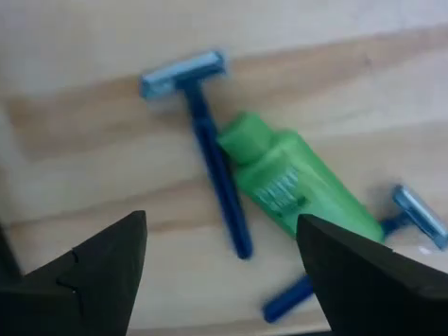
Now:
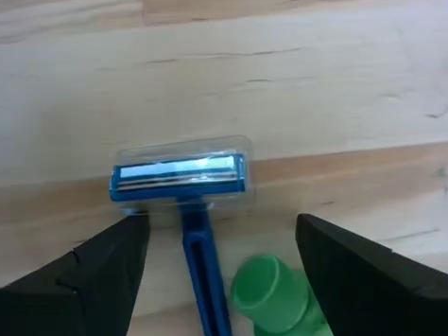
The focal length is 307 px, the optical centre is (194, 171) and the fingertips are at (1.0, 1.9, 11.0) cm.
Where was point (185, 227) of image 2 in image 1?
[194, 115]
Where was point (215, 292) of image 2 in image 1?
[220, 163]
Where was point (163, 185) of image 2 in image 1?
[172, 77]
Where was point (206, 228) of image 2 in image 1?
[208, 115]
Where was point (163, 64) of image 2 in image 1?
out of view
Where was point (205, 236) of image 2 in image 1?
[209, 123]
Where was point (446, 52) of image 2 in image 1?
out of view
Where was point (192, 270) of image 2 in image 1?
[202, 149]
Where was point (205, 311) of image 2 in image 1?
[214, 177]
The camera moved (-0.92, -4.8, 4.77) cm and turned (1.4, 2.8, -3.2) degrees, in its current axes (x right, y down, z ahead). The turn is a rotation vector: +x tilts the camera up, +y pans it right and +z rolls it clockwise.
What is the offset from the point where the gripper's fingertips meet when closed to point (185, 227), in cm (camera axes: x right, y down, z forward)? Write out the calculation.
Match in image 1: (194, 115)
Lens distortion: small
Without the rotation = (194, 115) rotated by (-1.4, -2.8, 3.2) degrees = (182, 122)
Shift in y = 122 - 227 = -105 px
Pixels from centre = 122 - 171 = -49 px
Depth = (focal length · move down - pixels from centre · move ahead) / shift = (307 · (-4.8) - (-49) · 4.77) / (-105) = (-1473.6 - (-233.73)) / (-105) = -1239.87 / (-105) = 11.8 cm
Right of the camera = (x - centre x) · depth / focal length = (185 - 194) · 11.8 / 307 = -0.3 cm
Down from the camera = (y - centre y) · depth / focal length = (227 - 171) · 11.8 / 307 = 2.2 cm
Offset = (right, down, depth) - fingertips = (-0.3, 2.2, 11.8) - (1.0, 1.9, 11.0) = (-1.3, 0.3, 0.8) cm
Is that point where the fingertips would close? maybe
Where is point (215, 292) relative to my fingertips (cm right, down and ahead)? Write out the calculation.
Match in image 1: (220, 163)
Lens distortion: small
Without the rotation = (220, 163) rotated by (-1.4, -2.8, 3.2) degrees = (205, 172)
Shift in y = 172 - 292 = -120 px
Pixels from centre = 172 - 171 = 1 px
Depth = (focal length · move down - pixels from centre · move ahead) / shift = (307 · (-4.8) - 1 · 4.77) / (-120) = (-1473.6 - 4.77) / (-120) = -1478.37 / (-120) = 12.3 cm
Right of the camera = (x - centre x) · depth / focal length = (215 - 194) · 12.3 / 307 = 0.8 cm
Down from the camera = (y - centre y) · depth / focal length = (292 - 171) · 12.3 / 307 = 4.8 cm
Offset = (right, down, depth) - fingertips = (0.8, 4.8, 12.3) - (1.0, 1.9, 11.0) = (-0.2, 2.9, 1.3) cm
Is that point where the fingertips would close? no
